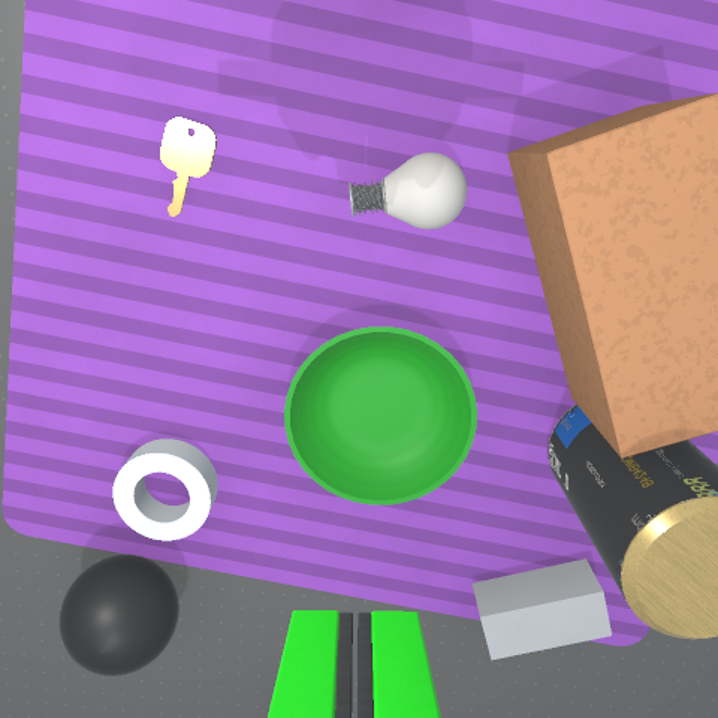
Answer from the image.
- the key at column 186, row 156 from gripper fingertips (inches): 10.7
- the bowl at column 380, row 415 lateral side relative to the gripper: right
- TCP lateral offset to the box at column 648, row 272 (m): right by 0.118
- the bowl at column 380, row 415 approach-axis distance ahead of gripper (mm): 242
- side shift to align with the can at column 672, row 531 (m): right by 0.121
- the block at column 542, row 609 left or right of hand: right
